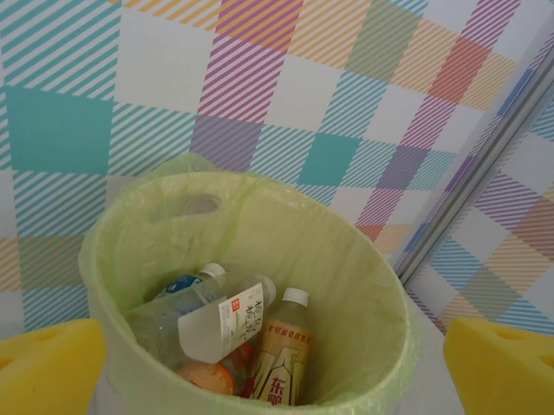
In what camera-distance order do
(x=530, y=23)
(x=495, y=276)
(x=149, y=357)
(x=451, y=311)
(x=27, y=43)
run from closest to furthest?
(x=149, y=357) < (x=27, y=43) < (x=530, y=23) < (x=495, y=276) < (x=451, y=311)

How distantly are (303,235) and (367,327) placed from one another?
128mm

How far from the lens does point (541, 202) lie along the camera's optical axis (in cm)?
63.3

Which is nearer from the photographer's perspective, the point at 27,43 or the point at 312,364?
the point at 27,43

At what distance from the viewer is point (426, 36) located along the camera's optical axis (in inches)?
18.18

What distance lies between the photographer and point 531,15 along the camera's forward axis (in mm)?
524

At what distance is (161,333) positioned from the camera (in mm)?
335

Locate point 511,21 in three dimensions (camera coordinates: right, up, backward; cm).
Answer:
(35.4, 28.1, -51.4)

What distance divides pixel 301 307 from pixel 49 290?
1.080 ft

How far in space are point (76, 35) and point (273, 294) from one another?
0.331 metres

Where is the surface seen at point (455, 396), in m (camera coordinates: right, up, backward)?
(0.321, -0.340, -0.610)

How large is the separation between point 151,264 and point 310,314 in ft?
0.648

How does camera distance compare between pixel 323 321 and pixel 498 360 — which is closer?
pixel 498 360

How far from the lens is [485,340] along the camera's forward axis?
7.7 centimetres

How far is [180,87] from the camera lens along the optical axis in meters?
0.361

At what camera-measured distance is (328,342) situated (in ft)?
1.265

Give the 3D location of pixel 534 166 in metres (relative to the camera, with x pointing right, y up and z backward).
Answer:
(0.484, 0.077, -0.641)

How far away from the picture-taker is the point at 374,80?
0.468 metres

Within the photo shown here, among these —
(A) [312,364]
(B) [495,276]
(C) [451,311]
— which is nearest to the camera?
(A) [312,364]

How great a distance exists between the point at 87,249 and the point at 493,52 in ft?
2.058

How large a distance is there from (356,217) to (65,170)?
0.477 meters

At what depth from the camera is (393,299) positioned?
0.300m

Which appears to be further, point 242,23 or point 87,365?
point 242,23
